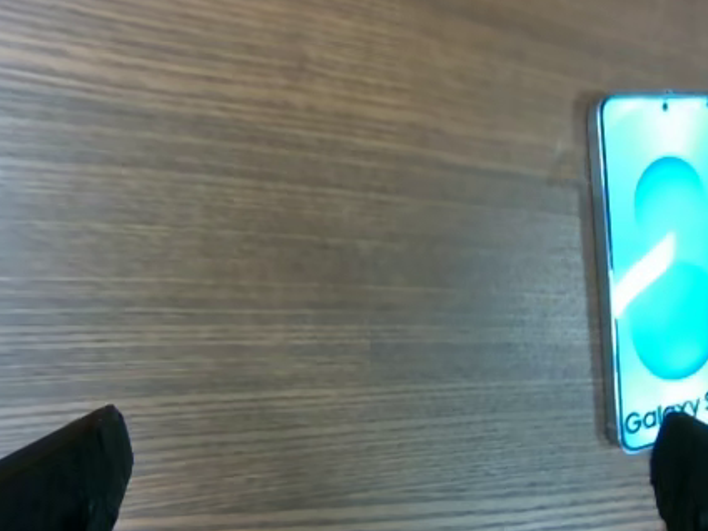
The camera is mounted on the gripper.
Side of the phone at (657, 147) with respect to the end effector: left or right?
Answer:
right
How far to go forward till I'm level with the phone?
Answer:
14.6cm
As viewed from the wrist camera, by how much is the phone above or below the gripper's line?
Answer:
1.1cm up
